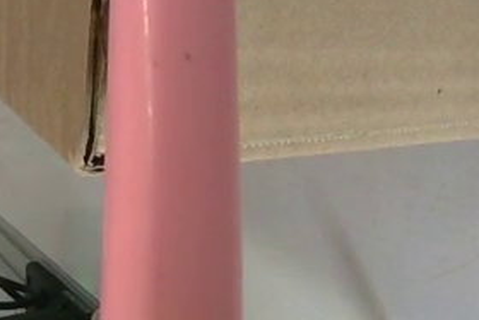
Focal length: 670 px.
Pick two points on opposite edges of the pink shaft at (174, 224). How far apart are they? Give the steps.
Actual span ≈ 1.3 cm
Edges: (106, 222), (238, 226)
Span in the image = √((238 - 106)² + (226 - 222)²) = 132 px
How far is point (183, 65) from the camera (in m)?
0.065
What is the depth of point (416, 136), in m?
0.162
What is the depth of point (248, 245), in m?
0.341
